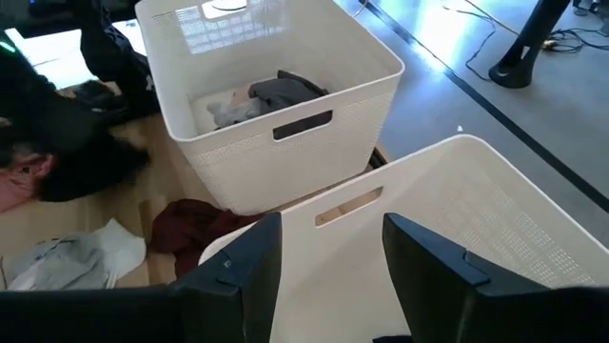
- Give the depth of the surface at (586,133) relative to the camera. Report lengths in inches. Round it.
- It's 68 inches away.
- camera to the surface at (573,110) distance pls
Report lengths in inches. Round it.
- Roughly 72 inches.
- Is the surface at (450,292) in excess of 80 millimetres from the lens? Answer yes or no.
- No
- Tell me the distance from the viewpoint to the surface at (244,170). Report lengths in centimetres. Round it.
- I'd estimate 39 centimetres.
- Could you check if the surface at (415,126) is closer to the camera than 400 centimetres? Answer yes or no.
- Yes
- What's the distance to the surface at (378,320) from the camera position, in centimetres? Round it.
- I'd say 40 centimetres.
